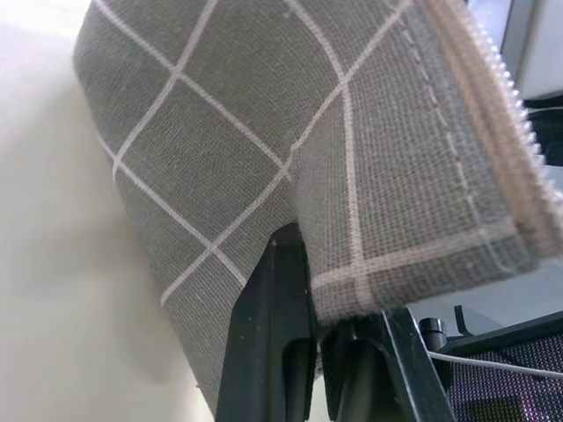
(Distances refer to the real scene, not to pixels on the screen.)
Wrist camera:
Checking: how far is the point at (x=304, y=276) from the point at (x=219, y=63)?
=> Roughly 6.2 centimetres
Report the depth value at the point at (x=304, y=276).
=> Roughly 6.4 centimetres
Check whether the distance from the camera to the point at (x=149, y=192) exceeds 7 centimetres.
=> Yes
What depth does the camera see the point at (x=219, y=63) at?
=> Roughly 9.1 centimetres
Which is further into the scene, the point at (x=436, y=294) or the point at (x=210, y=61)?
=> The point at (x=210, y=61)
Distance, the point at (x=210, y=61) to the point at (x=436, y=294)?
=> Roughly 7.8 centimetres
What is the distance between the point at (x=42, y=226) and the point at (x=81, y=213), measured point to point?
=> Roughly 1.3 centimetres
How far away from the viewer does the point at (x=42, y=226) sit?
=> Roughly 12.5 centimetres
